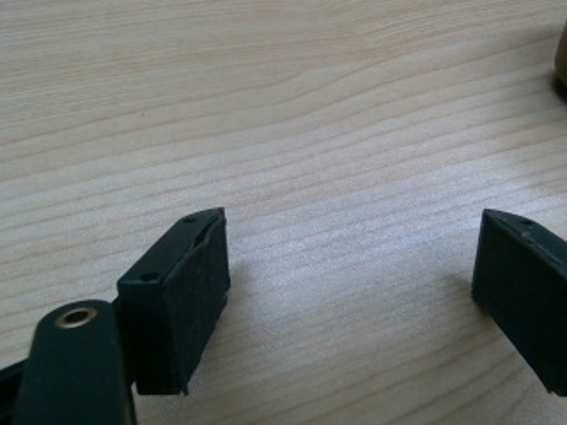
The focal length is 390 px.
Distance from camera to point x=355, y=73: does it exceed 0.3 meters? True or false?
False
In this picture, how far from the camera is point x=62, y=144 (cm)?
13.8 centimeters
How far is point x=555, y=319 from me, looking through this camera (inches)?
2.3 inches
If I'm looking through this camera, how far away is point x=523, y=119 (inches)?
5.1 inches
